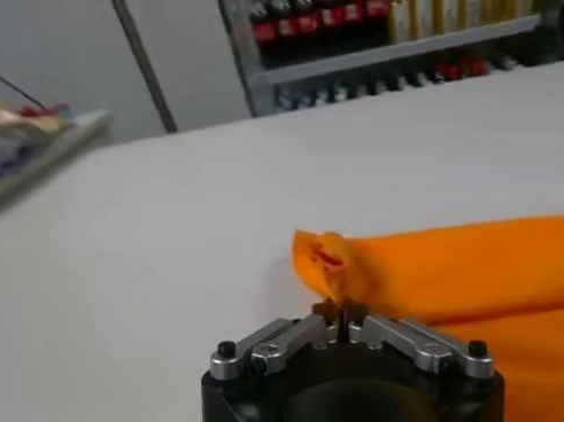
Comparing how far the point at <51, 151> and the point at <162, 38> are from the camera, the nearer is the point at <51, 151>.
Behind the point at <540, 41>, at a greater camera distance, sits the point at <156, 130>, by nine hundred sixty-nine millimetres.
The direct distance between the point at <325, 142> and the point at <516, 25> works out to nine hundred eighty-four millimetres.
